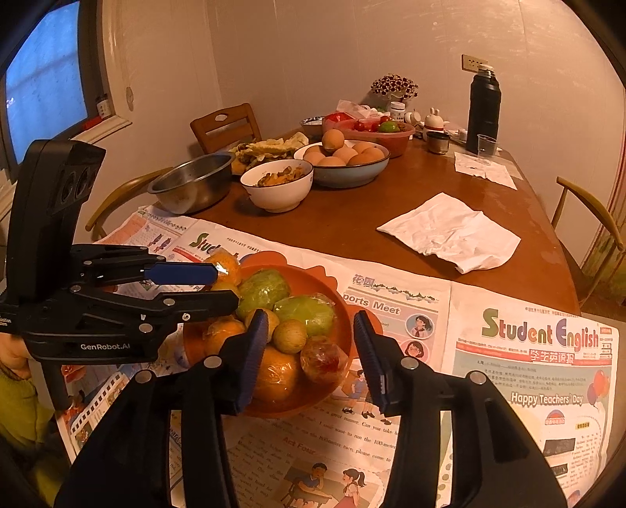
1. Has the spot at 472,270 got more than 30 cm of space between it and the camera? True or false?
False
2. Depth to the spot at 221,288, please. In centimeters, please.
18.7 cm
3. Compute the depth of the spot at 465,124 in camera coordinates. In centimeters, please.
76.7 cm
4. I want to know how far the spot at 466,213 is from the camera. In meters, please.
0.318 m
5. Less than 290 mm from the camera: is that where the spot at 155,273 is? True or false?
True
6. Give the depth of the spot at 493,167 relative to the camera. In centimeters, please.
47.2 cm
